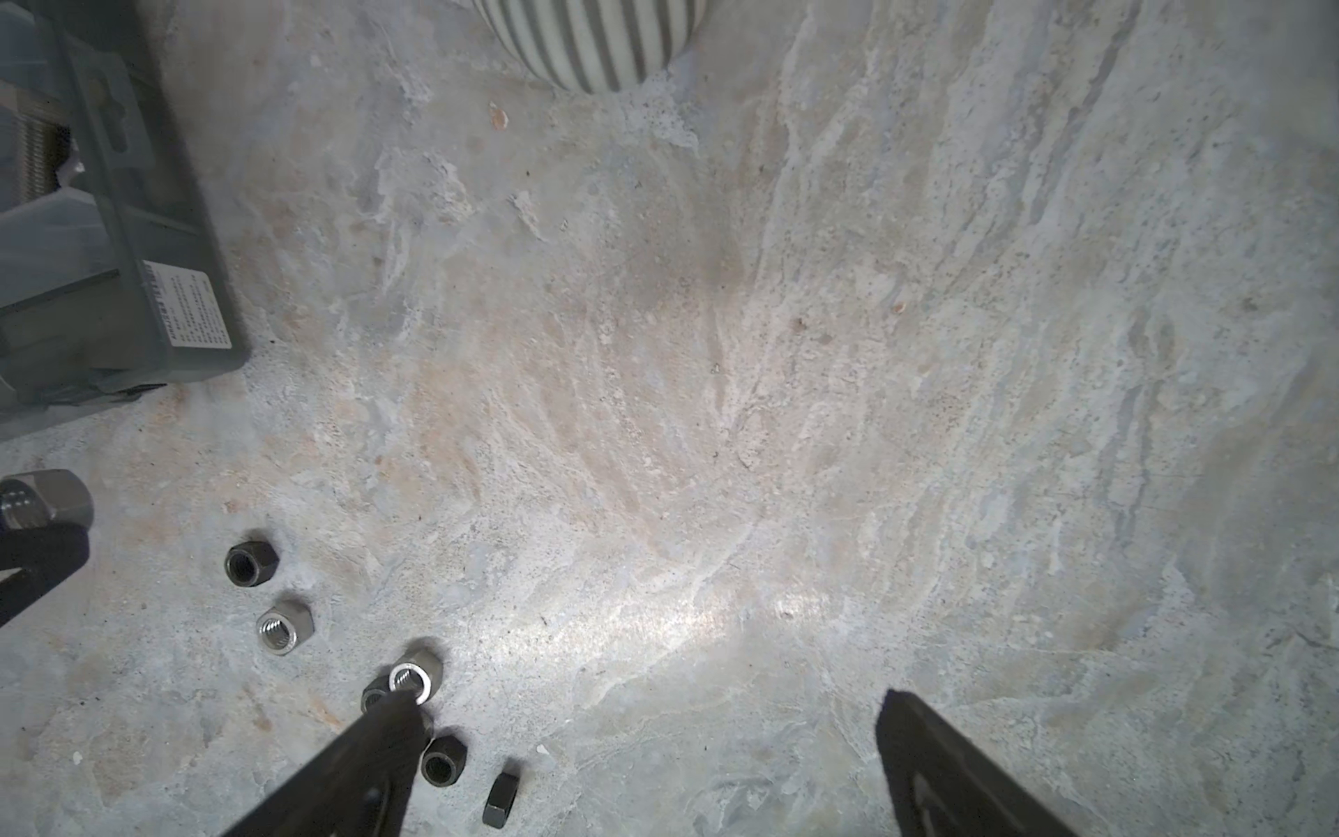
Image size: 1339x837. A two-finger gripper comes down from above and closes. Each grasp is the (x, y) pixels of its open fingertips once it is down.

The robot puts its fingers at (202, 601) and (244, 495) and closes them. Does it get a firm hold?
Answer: No

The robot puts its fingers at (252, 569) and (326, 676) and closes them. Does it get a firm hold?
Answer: No

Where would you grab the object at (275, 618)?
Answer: [[286, 666], [296, 582]]

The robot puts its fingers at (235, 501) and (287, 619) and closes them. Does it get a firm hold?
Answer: No

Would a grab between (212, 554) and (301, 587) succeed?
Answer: Yes

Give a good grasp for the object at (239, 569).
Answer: [[241, 599], [275, 524]]

